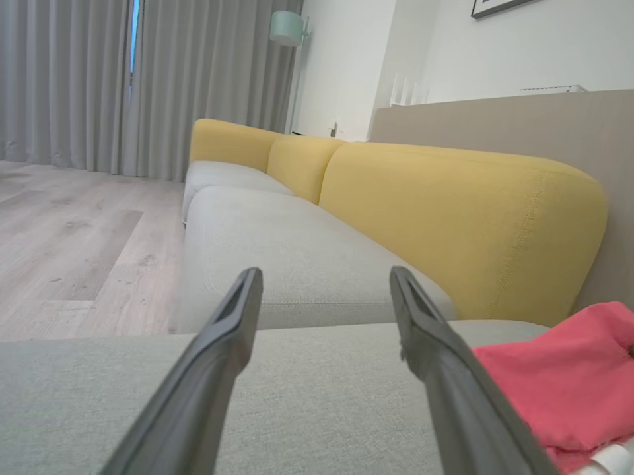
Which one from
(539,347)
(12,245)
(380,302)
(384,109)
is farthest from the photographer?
(384,109)

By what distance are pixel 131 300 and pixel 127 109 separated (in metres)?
2.697

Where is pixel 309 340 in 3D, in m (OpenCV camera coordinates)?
(-0.009, 0.123, 0.382)

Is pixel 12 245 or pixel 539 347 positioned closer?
pixel 539 347

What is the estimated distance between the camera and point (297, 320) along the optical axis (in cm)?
53.9

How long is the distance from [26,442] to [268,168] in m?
2.567

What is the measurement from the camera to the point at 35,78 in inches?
107.95

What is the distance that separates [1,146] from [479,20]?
12.190 feet

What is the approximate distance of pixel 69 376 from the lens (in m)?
0.256

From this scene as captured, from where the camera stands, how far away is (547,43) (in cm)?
120.3

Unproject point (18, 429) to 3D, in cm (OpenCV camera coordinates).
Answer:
(-19.5, 12.5, 19.8)

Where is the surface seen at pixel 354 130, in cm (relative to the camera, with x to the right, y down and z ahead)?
(23.6, -66.8, 203.2)

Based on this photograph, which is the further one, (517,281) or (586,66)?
(586,66)

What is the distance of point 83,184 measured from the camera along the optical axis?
8.149 feet

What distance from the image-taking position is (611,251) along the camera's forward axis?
0.735m

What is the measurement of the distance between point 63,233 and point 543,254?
1.855 metres

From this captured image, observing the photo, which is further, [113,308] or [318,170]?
[318,170]

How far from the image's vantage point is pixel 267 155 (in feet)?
8.834

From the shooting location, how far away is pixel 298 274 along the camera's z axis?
613mm

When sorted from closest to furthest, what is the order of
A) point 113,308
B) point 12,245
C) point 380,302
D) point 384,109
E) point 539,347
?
point 539,347 → point 380,302 → point 113,308 → point 12,245 → point 384,109

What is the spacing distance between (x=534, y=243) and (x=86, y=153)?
11.825 feet

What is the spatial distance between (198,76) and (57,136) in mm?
1386

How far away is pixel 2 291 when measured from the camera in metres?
0.962
